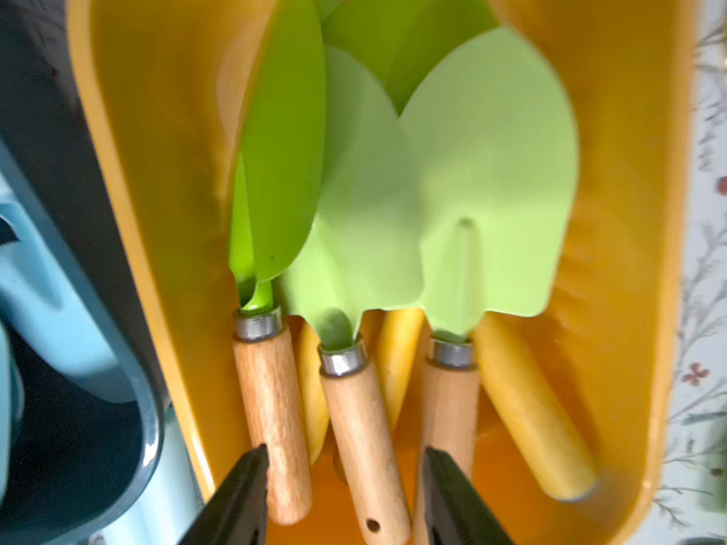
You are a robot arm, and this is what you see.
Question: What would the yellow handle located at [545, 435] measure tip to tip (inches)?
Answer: 3.1 inches

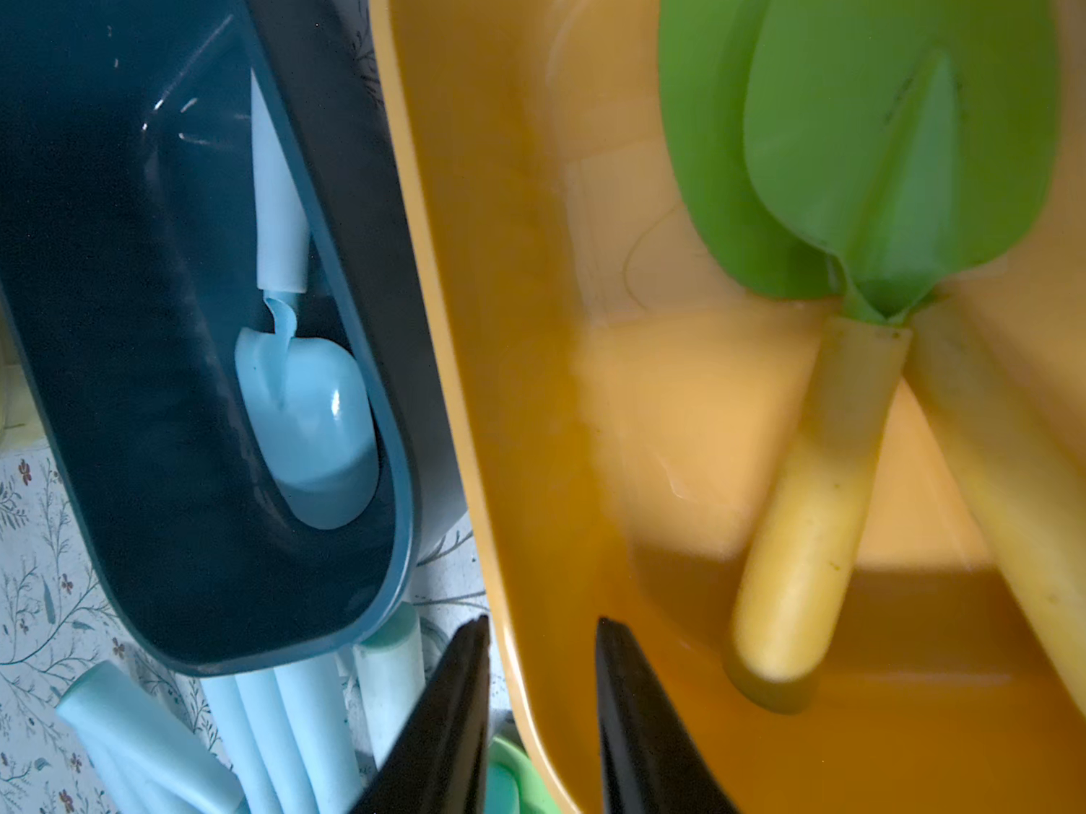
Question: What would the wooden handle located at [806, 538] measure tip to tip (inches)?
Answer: 3.9 inches

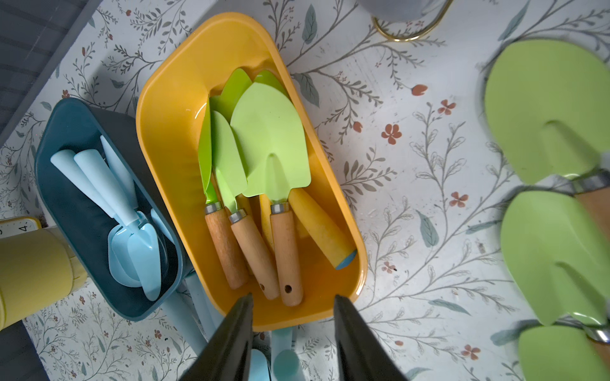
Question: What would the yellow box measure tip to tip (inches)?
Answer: 9.6 inches

